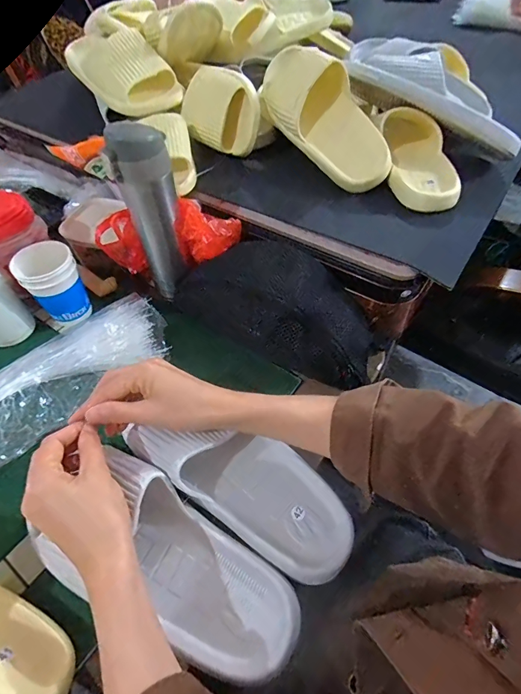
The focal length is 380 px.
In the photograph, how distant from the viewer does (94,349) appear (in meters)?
0.46

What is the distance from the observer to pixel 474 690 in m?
0.23

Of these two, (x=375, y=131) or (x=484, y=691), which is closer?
(x=484, y=691)

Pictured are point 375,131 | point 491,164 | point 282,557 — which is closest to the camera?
point 282,557

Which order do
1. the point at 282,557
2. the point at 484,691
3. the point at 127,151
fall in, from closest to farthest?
the point at 484,691 → the point at 282,557 → the point at 127,151

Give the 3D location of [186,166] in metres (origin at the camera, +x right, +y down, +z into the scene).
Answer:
(-0.107, -0.260, 0.541)

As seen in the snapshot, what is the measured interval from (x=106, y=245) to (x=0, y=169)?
19.84 inches

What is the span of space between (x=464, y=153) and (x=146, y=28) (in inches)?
21.88

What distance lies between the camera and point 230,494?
0.36m

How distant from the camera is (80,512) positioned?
0.922 ft

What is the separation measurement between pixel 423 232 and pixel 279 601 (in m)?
0.44

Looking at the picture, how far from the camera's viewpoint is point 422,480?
0.31 meters

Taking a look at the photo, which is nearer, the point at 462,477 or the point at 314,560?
the point at 462,477

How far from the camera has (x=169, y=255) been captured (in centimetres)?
52.7

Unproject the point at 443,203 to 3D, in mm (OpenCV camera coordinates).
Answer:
(231, -181, 473)

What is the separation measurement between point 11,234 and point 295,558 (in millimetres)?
535

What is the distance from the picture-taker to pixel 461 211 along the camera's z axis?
19.45 inches

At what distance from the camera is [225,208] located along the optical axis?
1.775 ft

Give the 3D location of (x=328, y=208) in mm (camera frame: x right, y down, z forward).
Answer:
(96, -198, 536)

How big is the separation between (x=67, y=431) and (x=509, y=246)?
1.13m

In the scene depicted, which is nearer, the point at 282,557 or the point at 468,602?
the point at 468,602

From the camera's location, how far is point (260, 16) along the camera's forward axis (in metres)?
0.64

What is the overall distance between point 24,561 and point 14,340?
291 millimetres
